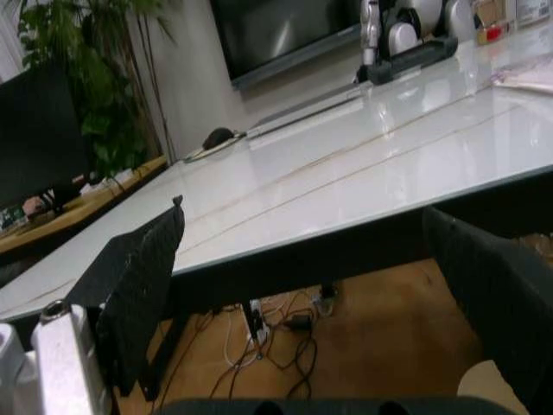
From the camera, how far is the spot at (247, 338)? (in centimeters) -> Around 140.8 centimeters.
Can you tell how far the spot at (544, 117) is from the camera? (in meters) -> 0.228 meters.
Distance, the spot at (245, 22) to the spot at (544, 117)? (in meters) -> 2.388 meters or so.
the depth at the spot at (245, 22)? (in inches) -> Depth: 90.5 inches.
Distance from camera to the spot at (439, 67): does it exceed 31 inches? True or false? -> False.
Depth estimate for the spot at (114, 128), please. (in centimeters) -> The camera is 236.0 centimeters from the spot at (114, 128).
